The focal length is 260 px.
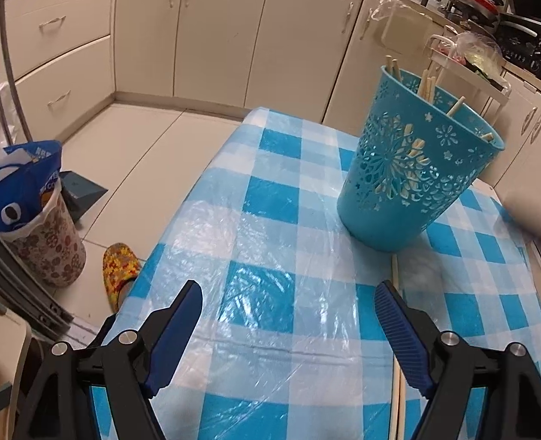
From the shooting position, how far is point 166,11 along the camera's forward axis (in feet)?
2.698

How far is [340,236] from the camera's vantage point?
26.2 centimetres

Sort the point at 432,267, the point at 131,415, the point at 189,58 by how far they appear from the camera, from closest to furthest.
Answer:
the point at 131,415 → the point at 432,267 → the point at 189,58

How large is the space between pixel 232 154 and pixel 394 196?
0.194m

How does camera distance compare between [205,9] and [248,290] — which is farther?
[205,9]

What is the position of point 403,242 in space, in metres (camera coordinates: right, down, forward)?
(0.138, 0.024, 0.248)

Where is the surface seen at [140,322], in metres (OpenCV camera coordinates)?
(-0.095, 0.074, 0.164)

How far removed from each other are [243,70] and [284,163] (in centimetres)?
92.6

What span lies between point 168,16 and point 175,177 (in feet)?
2.443

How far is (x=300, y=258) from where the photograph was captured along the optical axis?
235 millimetres

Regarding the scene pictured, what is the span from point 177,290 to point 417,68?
115.0cm

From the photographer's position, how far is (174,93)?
3.736 feet

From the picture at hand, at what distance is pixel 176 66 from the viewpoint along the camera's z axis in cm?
103.2

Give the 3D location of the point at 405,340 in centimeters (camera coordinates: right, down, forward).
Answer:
(4.8, 4.4, 8.0)

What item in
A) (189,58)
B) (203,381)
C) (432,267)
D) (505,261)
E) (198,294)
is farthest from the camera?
(189,58)

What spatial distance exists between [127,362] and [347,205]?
0.797 feet

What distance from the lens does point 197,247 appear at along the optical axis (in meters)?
0.220

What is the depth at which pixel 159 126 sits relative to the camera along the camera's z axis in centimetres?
108.9

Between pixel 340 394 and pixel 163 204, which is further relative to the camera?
pixel 163 204

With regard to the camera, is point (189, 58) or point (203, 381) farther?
point (189, 58)

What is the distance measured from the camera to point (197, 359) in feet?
0.518

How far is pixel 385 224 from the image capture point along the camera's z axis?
0.232 metres

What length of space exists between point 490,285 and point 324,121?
105.4 cm
